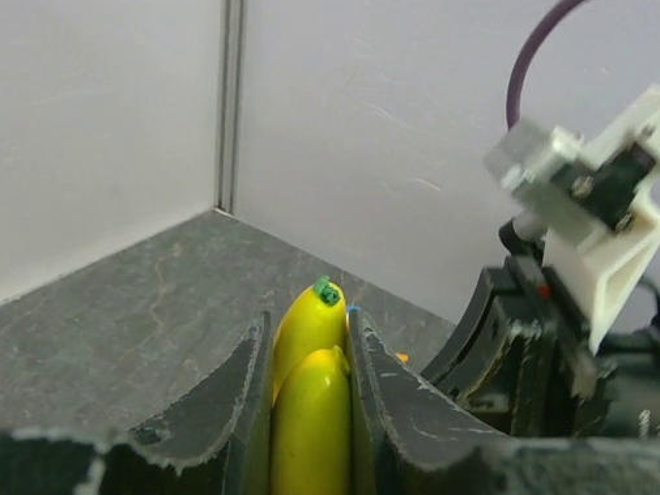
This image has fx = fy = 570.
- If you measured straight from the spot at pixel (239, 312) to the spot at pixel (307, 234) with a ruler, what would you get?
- 23.5 centimeters.
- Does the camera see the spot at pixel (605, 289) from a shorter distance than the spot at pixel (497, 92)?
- Yes.
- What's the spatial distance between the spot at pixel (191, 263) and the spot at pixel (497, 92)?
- 48.1 centimeters.
